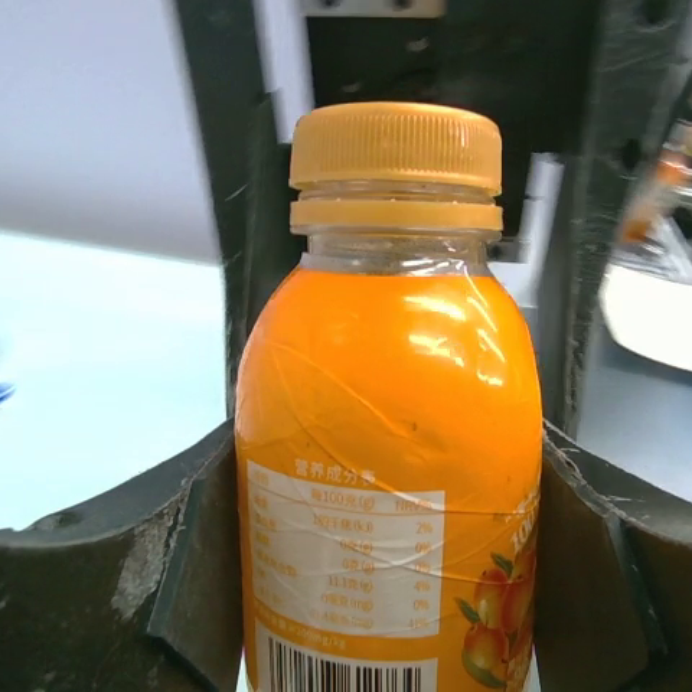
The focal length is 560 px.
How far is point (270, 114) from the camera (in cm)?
15.3
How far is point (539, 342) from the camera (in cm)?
15.2
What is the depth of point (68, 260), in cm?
70.0
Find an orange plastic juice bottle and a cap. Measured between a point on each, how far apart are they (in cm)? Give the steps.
Orange plastic juice bottle: pixel (389, 418), depth ≈ 8.6 cm
Cap: pixel (410, 143), depth ≈ 9.1 cm
Offset across the image ≈ 4.4 cm
Depth offset = 9.1 − 8.6 = 0.5 cm
Straight-line distance = √(offset across the image² + depth offset²) = √(4.4² + 0.5²) = 4.4 cm
